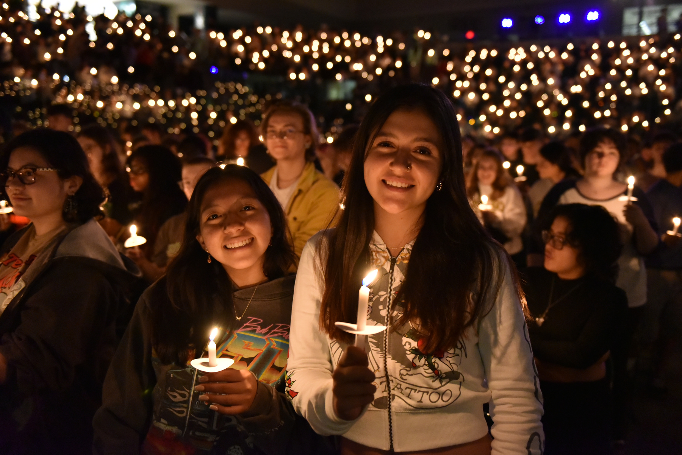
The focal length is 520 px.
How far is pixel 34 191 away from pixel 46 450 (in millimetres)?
1118

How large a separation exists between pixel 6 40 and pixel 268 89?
6166 mm

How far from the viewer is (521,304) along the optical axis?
1.56m

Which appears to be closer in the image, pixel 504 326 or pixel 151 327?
pixel 504 326

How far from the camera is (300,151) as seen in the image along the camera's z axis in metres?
3.74

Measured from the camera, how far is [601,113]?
11.9 meters

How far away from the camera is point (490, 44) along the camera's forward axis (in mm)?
15891

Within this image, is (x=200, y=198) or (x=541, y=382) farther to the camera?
(x=541, y=382)

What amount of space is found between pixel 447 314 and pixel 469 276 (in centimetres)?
13

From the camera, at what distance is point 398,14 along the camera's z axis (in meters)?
22.1

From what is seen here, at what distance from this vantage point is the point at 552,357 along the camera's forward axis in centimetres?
255

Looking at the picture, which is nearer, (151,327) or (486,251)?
(486,251)

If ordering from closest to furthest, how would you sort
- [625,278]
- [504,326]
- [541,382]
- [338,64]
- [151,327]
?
[504,326]
[151,327]
[541,382]
[625,278]
[338,64]

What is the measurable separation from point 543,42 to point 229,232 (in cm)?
1747

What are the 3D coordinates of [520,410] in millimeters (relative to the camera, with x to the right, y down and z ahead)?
(495, 506, 1427)

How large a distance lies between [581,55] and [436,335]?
47.6 ft

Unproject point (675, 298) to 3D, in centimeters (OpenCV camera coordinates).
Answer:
(269, 57, 415)

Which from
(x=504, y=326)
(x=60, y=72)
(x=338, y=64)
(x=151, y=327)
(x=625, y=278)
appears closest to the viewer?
(x=504, y=326)

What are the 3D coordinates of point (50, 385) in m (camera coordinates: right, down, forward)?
(-1.17, 0.64, 2.10)

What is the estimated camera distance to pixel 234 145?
548cm

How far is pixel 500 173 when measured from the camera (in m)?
5.04

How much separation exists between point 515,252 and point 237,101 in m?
9.76

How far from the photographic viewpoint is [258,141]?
218 inches
